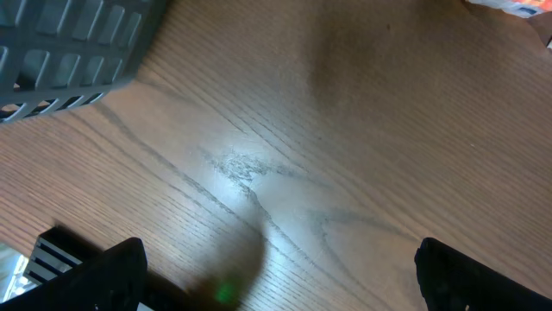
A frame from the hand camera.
By how much, and which way, is the grey basket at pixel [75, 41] off to the side of the gripper? -> Left by 114 millimeters.
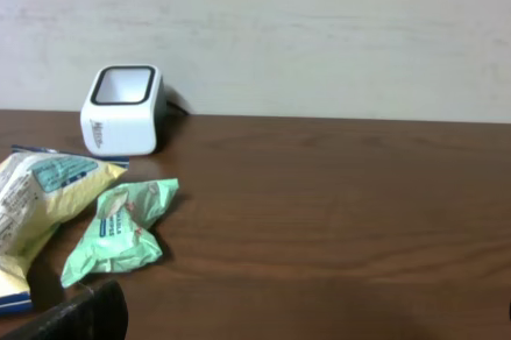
By how much, and which way, is the snack bag at pixel [118, 247] off to the side of the gripper? -> Left by 157 millimeters.
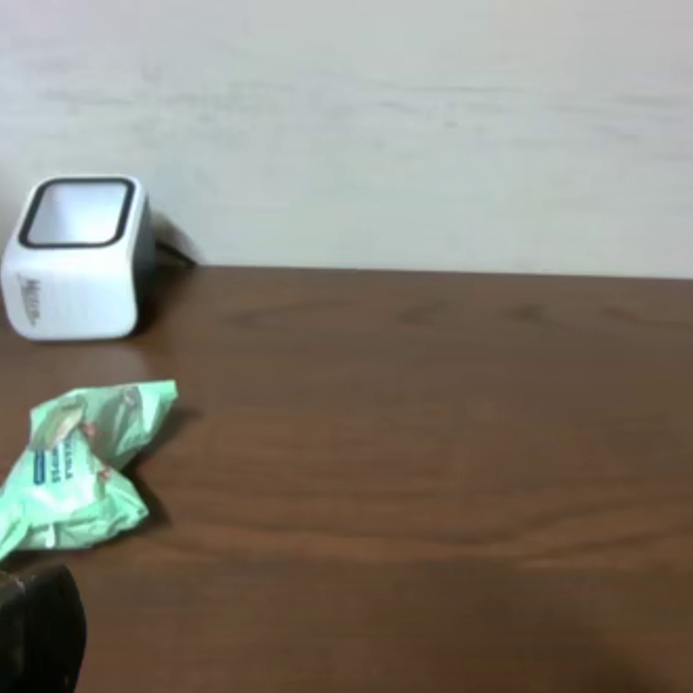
By how much, and which way, is the snack bag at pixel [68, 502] off to the side of the gripper? -> Left by 157 millimeters.
